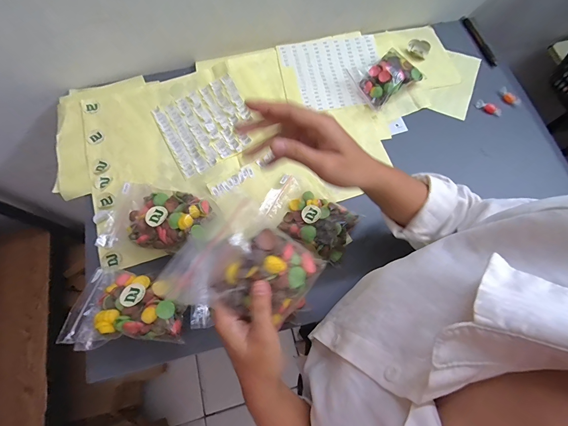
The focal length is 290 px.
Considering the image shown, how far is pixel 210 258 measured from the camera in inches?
15.70

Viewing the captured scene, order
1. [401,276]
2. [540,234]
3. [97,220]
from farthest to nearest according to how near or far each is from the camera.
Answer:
[97,220]
[401,276]
[540,234]

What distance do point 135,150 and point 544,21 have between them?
41.16 inches

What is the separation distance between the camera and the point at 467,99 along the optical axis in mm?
523

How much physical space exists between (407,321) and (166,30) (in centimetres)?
56.0

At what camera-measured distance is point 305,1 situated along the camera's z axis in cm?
49.8

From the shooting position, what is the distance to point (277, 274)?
0.863 feet

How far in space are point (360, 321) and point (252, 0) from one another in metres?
0.521

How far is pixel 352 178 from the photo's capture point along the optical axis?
261 millimetres

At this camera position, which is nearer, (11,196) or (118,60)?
(118,60)

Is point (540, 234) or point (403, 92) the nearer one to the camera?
point (540, 234)

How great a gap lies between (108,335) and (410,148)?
0.578 metres

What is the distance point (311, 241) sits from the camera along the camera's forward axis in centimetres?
42.2

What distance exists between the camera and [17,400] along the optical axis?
0.785m

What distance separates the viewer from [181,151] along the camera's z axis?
1.652 feet

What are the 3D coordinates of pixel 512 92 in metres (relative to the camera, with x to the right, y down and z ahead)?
(0.427, -0.224, 0.521)

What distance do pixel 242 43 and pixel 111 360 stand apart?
0.565 meters

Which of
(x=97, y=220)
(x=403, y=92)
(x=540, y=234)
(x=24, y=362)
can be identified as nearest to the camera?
(x=540, y=234)

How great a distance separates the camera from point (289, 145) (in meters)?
0.259

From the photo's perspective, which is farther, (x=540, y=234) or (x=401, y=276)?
(x=401, y=276)

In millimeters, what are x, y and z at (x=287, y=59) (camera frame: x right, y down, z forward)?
(7, -295, 555)

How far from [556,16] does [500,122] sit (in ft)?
1.601

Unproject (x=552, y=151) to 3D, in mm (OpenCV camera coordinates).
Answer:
(457, -105, 473)
